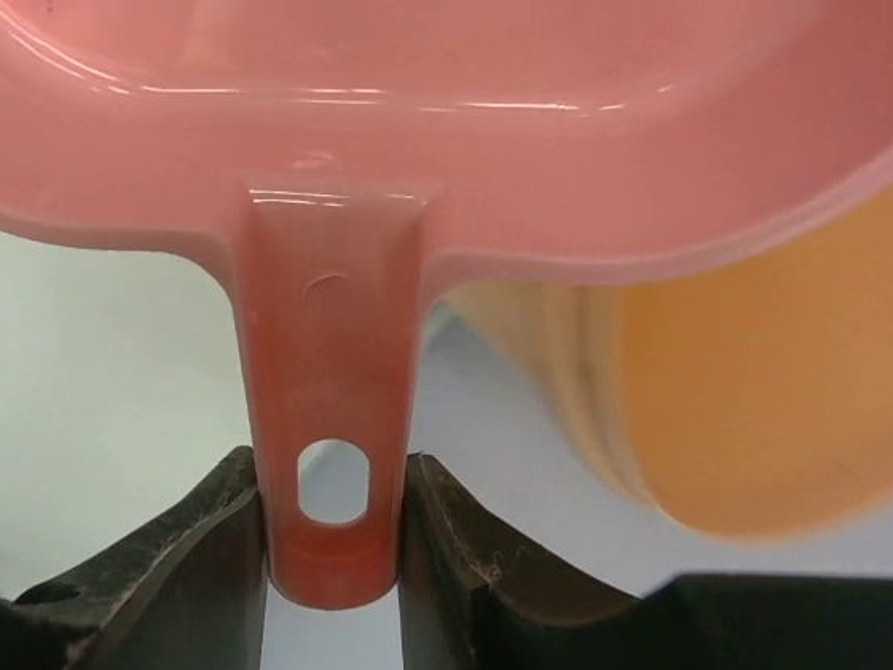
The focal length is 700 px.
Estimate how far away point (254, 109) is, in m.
0.11
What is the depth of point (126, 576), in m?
0.08
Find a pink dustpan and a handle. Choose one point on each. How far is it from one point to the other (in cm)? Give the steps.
Pink dustpan: pixel (372, 150), depth ≈ 10.3 cm
Handle: pixel (329, 254), depth ≈ 9.9 cm
Difference in the image plane ≈ 1.7 cm
Depth difference = 10.3 − 9.9 = 0.4 cm
Distance = √(difference in the image plane² + depth difference²) = √(1.7² + 0.4²) = 1.7 cm
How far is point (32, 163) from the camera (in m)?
0.10
